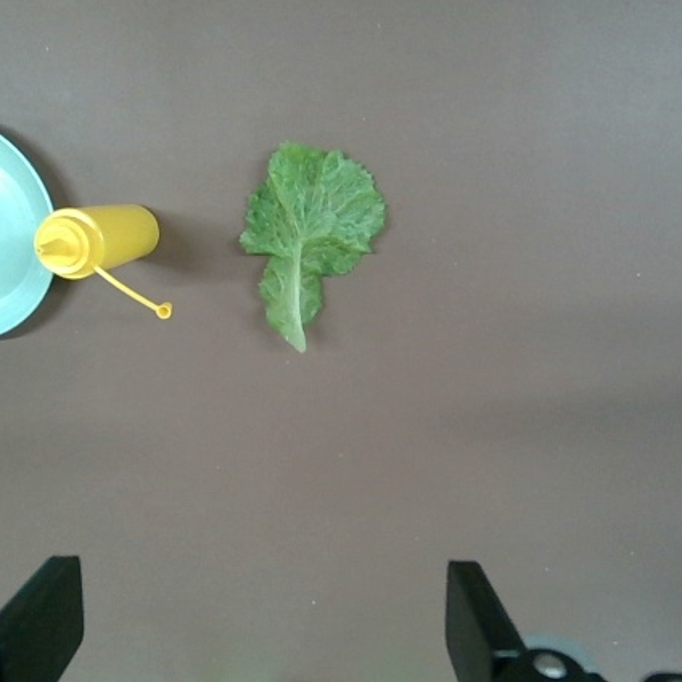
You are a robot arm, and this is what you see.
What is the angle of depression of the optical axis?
76 degrees
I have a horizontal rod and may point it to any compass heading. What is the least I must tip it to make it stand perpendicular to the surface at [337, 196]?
77 degrees
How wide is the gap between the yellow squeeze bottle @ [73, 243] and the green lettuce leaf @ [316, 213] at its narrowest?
2.6 in
